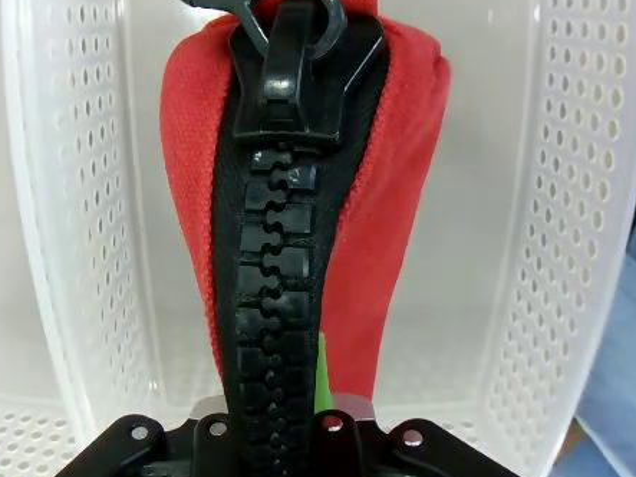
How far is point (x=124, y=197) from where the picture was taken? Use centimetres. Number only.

22.4

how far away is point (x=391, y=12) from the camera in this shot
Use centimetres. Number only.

20.8

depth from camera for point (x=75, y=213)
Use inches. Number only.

6.9

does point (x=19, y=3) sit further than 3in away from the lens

yep

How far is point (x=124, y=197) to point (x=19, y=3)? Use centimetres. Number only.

10.9

